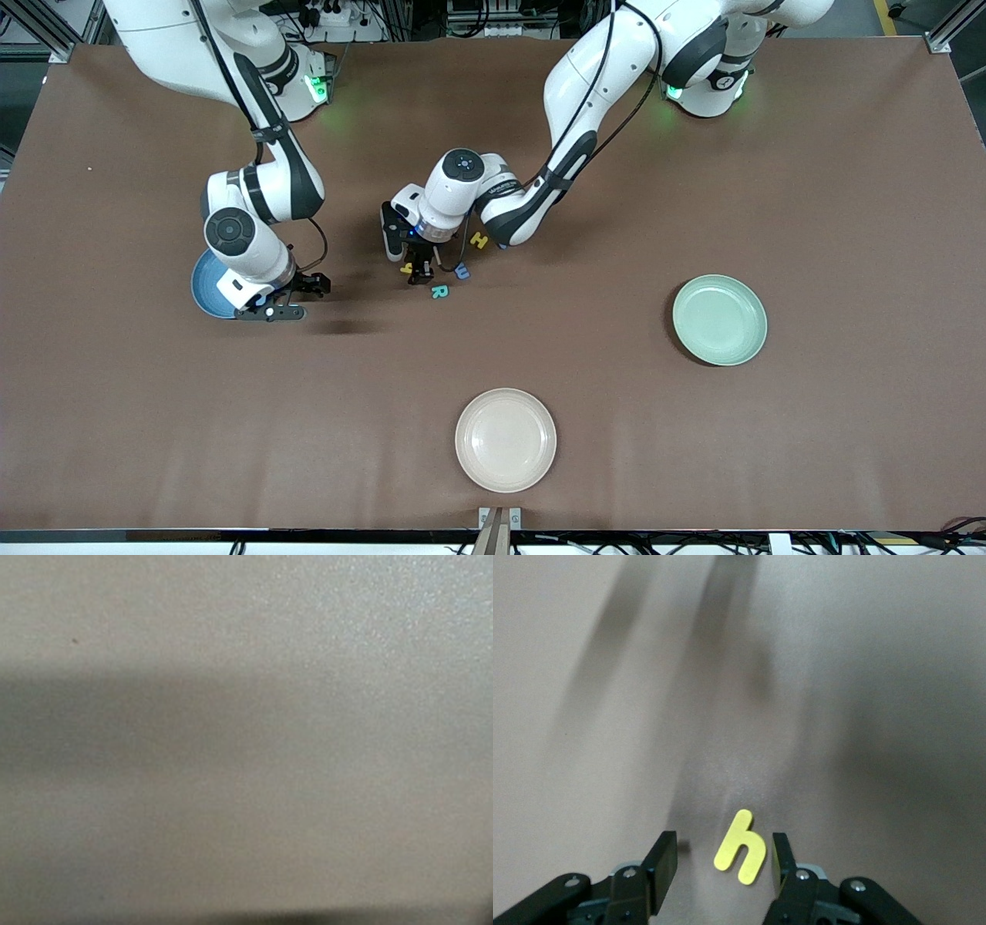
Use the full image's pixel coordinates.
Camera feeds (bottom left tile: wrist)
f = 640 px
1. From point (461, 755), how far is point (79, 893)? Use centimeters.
12.2
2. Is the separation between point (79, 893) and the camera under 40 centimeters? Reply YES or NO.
YES
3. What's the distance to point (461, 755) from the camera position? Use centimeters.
18.8
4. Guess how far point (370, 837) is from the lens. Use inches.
7.5
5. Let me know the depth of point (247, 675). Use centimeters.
18.5
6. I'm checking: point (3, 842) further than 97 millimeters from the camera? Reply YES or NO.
YES
